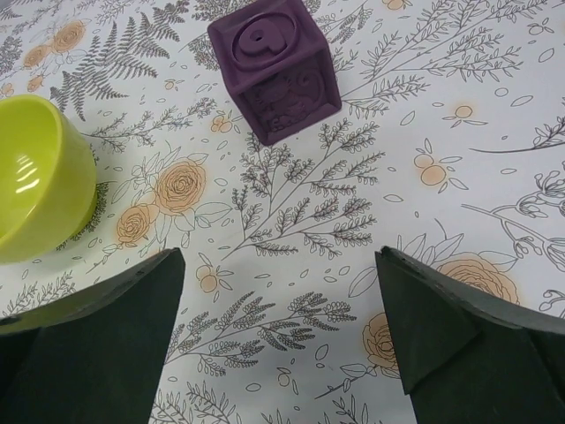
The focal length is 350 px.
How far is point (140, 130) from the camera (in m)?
0.259
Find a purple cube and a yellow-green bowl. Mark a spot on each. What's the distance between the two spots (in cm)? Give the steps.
Purple cube: at (271, 48), depth: about 17.5 cm
Yellow-green bowl: at (48, 223), depth: about 19.2 cm
Gap across the image: about 15.5 cm
Depth gap = 19.2 - 17.5 = 1.7 cm
Total distance = sqrt(gap across the image^2 + depth gap^2) = sqrt(15.5^2 + 1.7^2) = 15.6 cm
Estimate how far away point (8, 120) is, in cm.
22.9
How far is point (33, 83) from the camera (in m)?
0.327
